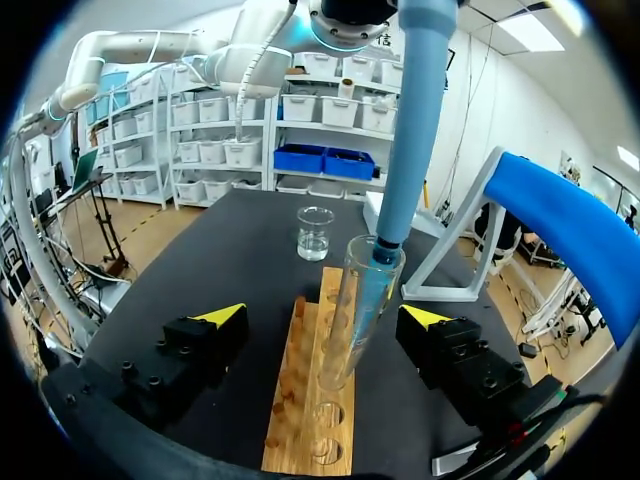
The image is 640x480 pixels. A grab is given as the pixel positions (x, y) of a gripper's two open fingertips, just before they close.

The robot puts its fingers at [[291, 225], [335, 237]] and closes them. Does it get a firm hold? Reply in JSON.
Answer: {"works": true}

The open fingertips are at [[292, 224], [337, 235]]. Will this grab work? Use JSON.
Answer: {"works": true}

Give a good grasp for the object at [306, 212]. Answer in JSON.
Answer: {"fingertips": [[291, 227], [337, 231]]}

